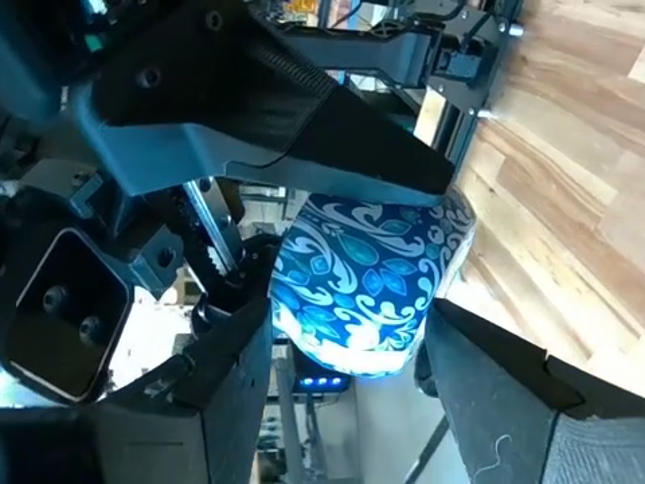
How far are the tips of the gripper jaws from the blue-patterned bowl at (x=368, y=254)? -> 1.8 centimetres.
